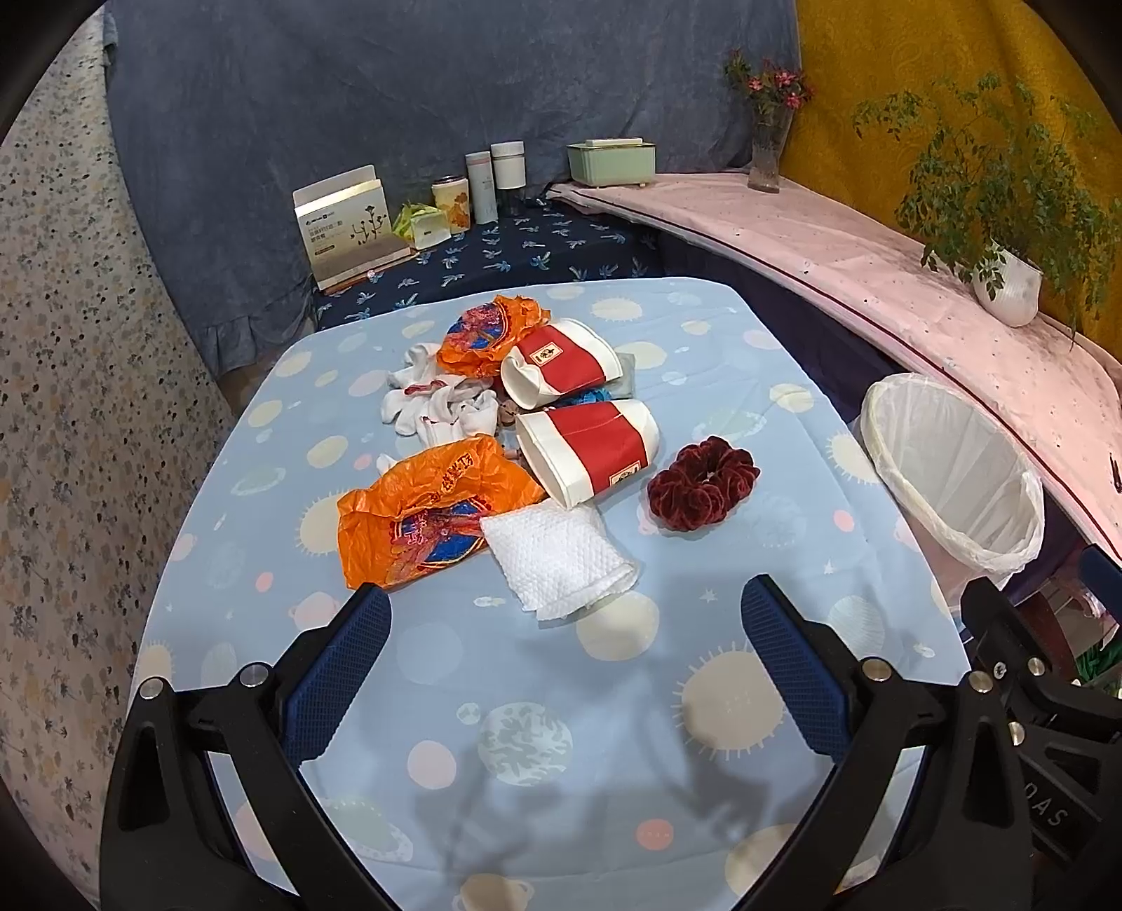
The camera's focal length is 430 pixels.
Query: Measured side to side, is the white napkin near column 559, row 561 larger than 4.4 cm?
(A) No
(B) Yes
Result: (B) Yes
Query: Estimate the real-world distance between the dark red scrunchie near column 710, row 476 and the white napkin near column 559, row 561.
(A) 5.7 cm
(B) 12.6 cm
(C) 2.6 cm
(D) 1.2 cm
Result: (B) 12.6 cm
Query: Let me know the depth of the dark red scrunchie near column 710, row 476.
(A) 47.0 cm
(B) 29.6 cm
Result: (B) 29.6 cm
